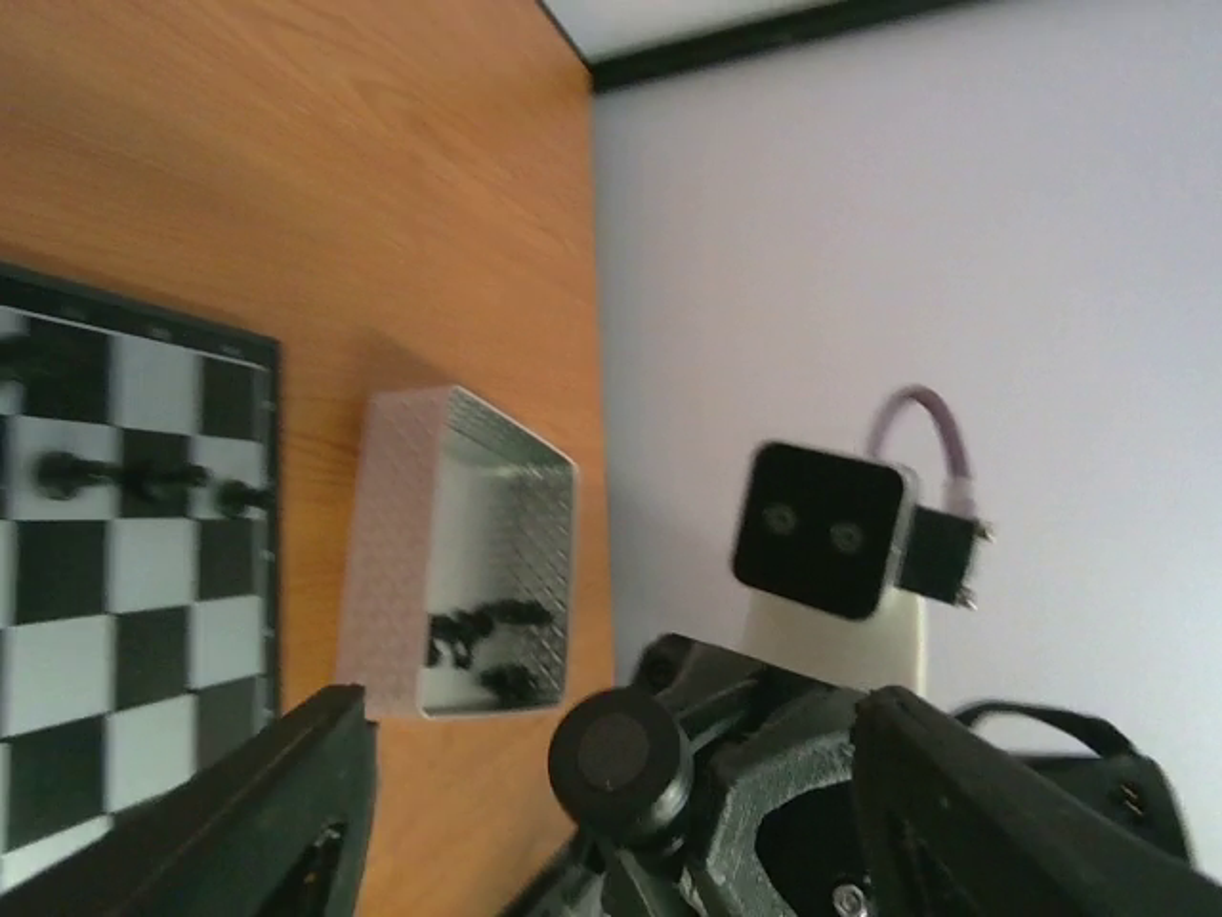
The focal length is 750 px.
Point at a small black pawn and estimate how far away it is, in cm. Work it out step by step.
Location: (235, 497)
Opposite edges: (216, 499), (270, 499)
Apparent span = 270 - 216 = 54 px
Real span ≈ 2.2 cm
Distance from the camera = focal length × real span / apparent span = 750 × 2.2 / 54 = 30.6 cm
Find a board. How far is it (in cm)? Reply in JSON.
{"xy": [138, 602], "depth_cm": 25.6}
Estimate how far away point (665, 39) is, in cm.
76.4
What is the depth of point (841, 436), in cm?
71.5
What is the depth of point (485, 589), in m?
0.50
